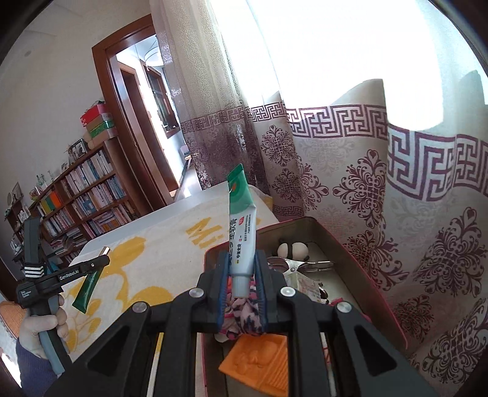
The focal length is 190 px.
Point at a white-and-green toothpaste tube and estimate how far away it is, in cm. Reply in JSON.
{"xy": [241, 204], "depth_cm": 14.4}
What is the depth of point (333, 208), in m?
0.315
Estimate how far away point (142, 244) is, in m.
0.471
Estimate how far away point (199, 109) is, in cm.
57.5
